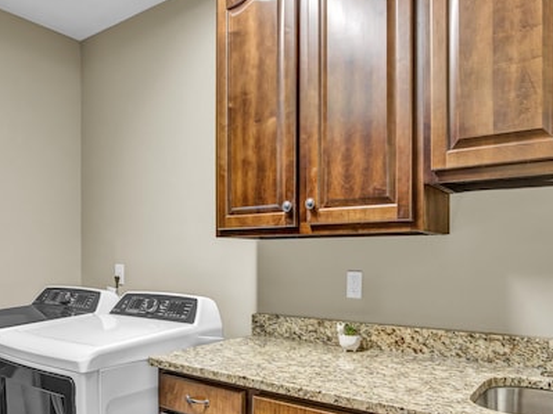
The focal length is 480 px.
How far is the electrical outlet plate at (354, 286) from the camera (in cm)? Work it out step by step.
Endpoints: (354, 270), (354, 299)
Real size ≈ 11.9 cm
Apparent size = 299 - 270 = 29 px
Depth = focal length · real size / apparent size = 480 · 11.9 / 29 = 197.0 cm
